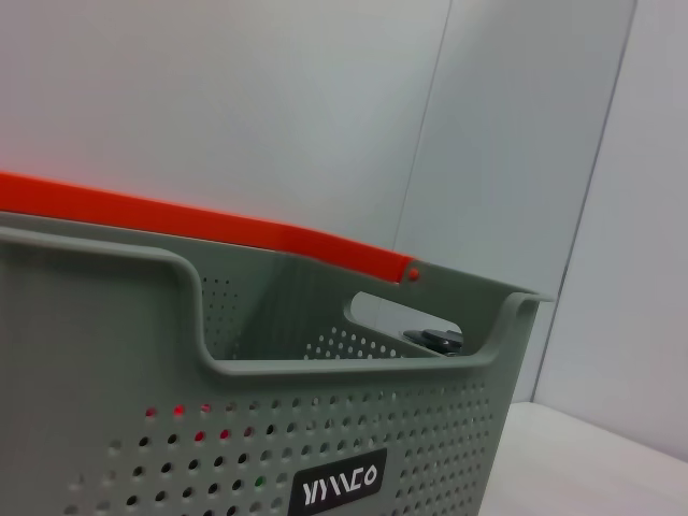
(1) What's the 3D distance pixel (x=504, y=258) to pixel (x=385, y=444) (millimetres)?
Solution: 570 mm
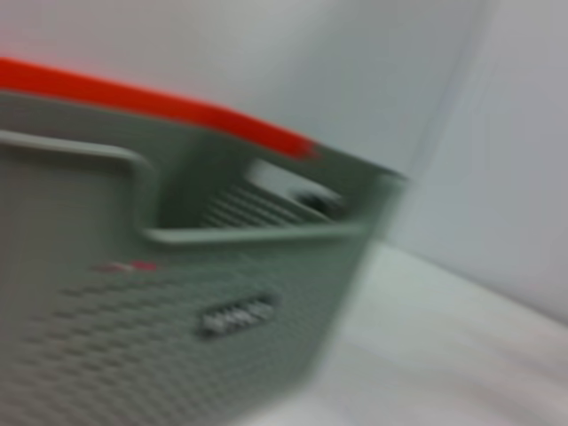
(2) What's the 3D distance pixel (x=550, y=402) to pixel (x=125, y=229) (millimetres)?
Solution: 499 mm
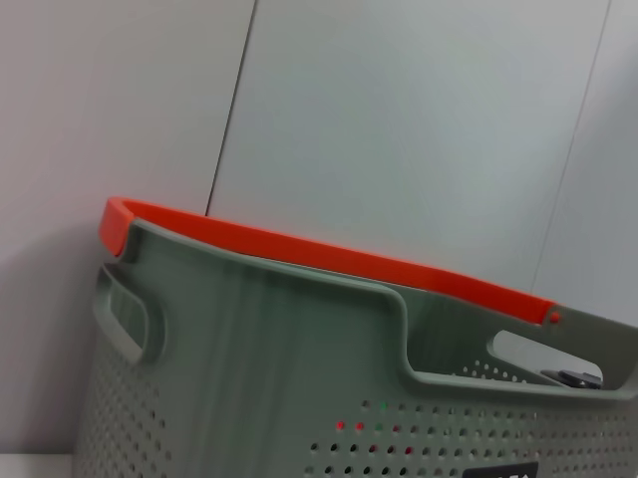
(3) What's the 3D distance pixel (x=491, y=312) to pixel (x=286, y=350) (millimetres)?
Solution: 364 mm
